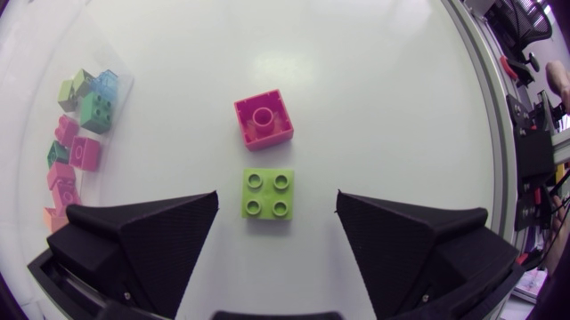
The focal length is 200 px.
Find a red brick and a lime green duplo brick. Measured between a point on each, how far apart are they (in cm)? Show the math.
Red brick: pixel (264, 119), depth ≈ 13.5 cm
Lime green duplo brick: pixel (268, 193), depth ≈ 12.0 cm
Gap in the image plane ≈ 4.7 cm
Depth gap = 13.5 - 12.0 = 1.5 cm
Straight-line distance = sqrt(gap in the image plane^2 + depth gap^2) = sqrt(4.7^2 + 1.5^2) = 4.9 cm
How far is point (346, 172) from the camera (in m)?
0.140
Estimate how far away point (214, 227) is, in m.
0.134
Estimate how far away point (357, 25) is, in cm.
17.5
